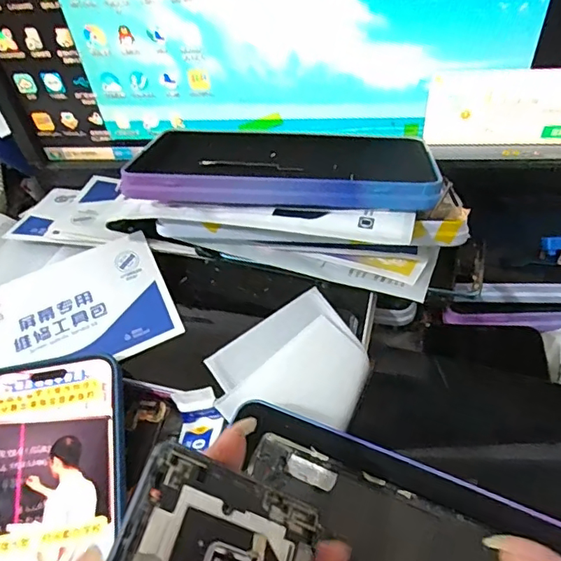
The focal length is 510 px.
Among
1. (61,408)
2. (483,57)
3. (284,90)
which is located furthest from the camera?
(284,90)

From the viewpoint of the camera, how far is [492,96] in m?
0.335

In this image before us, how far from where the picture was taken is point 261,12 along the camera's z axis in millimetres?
313

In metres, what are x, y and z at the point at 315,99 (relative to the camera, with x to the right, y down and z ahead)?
(0.024, -0.125, 0.353)

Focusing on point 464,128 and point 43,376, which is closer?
point 43,376

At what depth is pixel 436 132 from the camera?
1.169 feet

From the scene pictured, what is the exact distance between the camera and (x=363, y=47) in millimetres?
323

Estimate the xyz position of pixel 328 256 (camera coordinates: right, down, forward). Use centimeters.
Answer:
(2.9, -1.5, 31.2)

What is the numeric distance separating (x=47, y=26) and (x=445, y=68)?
0.260m

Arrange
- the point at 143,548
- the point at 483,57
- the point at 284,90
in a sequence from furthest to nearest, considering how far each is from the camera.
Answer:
1. the point at 284,90
2. the point at 483,57
3. the point at 143,548

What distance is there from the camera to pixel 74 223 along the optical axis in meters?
0.360

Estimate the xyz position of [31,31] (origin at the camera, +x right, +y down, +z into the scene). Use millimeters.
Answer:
(-166, -166, 341)

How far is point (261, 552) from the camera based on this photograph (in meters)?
0.179

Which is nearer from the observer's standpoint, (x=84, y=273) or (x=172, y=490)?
(x=172, y=490)

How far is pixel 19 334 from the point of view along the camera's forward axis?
1.057 ft

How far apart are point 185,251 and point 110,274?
5.1cm

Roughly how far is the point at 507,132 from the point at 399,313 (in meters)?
0.148

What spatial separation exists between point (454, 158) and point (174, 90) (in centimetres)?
20.5

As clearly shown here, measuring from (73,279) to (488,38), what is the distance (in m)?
0.300

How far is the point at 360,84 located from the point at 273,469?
24.8 centimetres

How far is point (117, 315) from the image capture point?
0.329 meters

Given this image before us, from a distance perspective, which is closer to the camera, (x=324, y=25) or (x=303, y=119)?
(x=324, y=25)

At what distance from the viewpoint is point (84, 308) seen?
0.329 m
